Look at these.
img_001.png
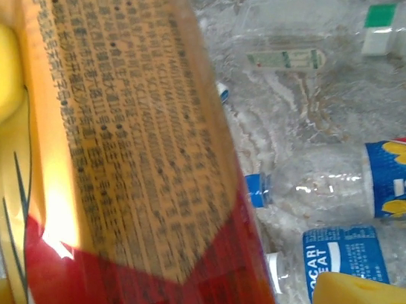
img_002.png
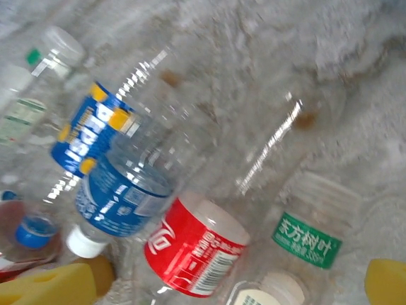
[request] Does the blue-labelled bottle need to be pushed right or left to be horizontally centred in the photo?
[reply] Right
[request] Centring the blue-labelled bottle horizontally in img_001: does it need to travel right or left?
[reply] Left
